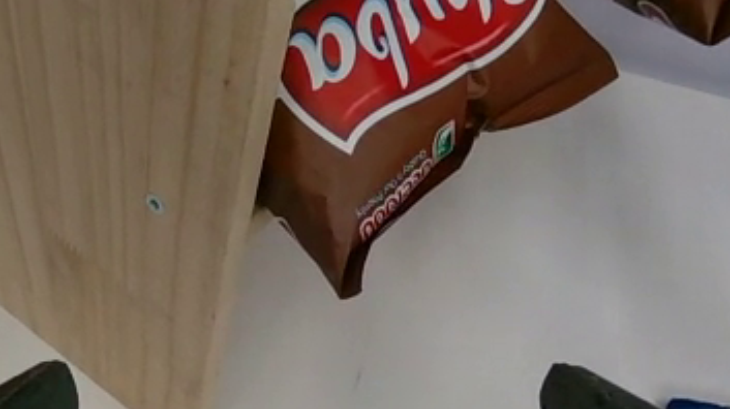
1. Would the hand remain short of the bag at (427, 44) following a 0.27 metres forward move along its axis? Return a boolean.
False
